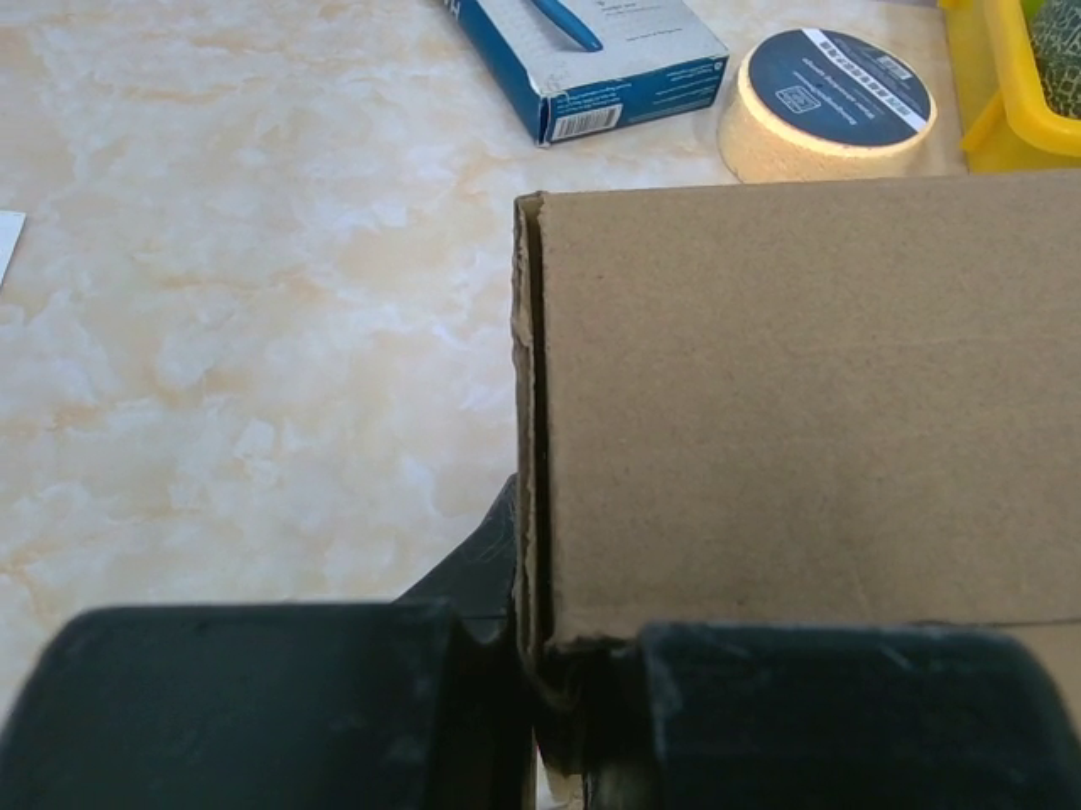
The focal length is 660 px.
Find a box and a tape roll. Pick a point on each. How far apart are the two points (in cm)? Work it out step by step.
Box: at (659, 68), depth ≈ 34.2 cm
Tape roll: at (828, 108), depth ≈ 32.7 cm
Difference across the image ≈ 8.7 cm
Depth difference = 34.2 - 32.7 = 1.5 cm
Distance = sqrt(difference across the image^2 + depth difference^2) = sqrt(8.7^2 + 1.5^2) = 8.8 cm
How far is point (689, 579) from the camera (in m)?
0.064
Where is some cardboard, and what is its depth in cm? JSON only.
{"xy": [801, 395], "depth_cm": 7.4}
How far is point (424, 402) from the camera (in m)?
0.272
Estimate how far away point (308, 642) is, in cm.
3.4
